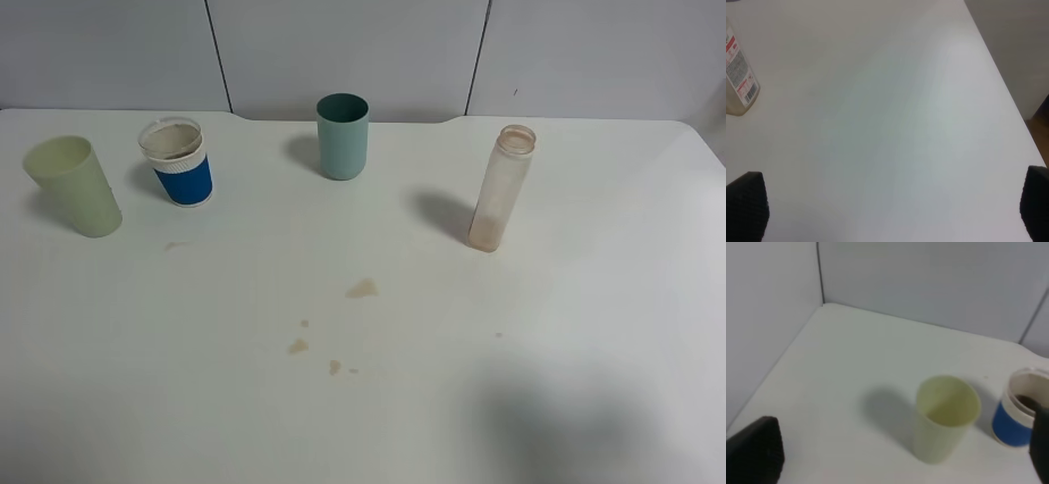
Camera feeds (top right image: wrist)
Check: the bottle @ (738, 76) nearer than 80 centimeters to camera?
Yep
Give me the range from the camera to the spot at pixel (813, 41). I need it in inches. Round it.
I'd estimate 20 inches.
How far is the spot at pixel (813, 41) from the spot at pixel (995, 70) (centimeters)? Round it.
Looks like 31 centimeters.
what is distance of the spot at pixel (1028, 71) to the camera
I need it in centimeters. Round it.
About 105 centimeters.
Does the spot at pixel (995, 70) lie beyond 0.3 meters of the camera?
Yep
